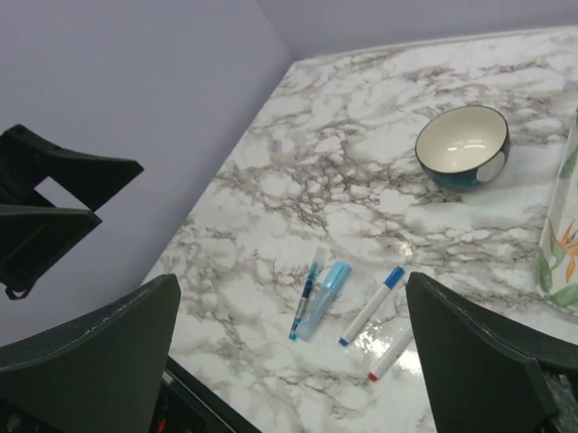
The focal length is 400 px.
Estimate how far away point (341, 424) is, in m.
0.446
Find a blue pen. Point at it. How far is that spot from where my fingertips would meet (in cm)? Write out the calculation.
Where the fingertips would meet: pixel (291, 284), depth ≈ 14.9 cm
Blue pen: pixel (340, 271), depth ≈ 54.3 cm
Forward = object depth - fingertip depth = 54.3 - 14.9 = 39.4 cm
Right of the fingertips ≈ 5.0 cm
Down from the fingertips ≈ 3.3 cm
Straight-line distance = √(forward² + right² + down²) = √(39.4² + 5.0² + 3.3²) = 39.9 cm
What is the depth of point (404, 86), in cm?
70.8
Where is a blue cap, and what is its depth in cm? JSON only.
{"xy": [398, 271], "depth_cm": 50.6}
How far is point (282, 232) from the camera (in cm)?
66.5
